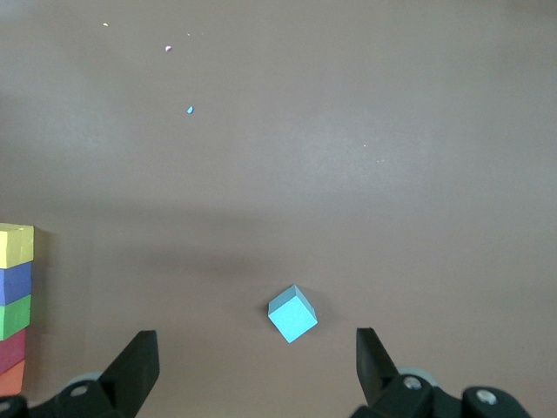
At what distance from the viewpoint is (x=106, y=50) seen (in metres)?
0.57

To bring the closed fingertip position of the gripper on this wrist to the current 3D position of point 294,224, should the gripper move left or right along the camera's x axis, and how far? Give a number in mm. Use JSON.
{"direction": "right", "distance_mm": 35}

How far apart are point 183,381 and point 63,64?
0.60 m

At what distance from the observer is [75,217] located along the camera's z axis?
0.59 meters

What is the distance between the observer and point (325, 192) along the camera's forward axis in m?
0.58

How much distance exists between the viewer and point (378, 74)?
0.57 m

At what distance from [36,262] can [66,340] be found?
0.15 m

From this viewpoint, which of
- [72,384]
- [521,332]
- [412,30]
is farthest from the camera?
[521,332]

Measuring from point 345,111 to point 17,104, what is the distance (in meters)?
0.56

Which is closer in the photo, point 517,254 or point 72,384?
point 72,384

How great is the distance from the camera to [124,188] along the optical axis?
1.929ft

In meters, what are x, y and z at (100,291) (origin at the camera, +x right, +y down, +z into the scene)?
(-0.326, 0.146, 0.605)

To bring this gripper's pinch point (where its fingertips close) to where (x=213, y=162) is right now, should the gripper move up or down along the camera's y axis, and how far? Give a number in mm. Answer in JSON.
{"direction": "up", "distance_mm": 143}

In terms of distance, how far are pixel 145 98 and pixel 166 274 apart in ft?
1.01

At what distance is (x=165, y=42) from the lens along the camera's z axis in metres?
0.56

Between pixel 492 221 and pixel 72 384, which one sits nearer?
pixel 72 384

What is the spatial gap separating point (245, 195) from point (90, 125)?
0.30 metres

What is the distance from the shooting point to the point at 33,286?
1.989 ft

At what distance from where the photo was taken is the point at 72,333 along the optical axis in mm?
613

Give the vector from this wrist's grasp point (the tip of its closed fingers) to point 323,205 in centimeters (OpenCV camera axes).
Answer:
(8.5, -6.8, 42.3)

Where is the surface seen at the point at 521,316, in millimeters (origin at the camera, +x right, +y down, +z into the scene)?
(434, 191, 600)

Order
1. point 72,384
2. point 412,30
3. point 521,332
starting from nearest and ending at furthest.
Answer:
point 72,384
point 412,30
point 521,332

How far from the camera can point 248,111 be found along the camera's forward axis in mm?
574

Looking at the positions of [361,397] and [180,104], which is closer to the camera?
[180,104]

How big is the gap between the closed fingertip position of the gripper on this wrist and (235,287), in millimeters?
450

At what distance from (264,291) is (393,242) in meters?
0.24

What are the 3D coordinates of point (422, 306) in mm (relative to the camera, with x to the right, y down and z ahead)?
(254, 171, 600)
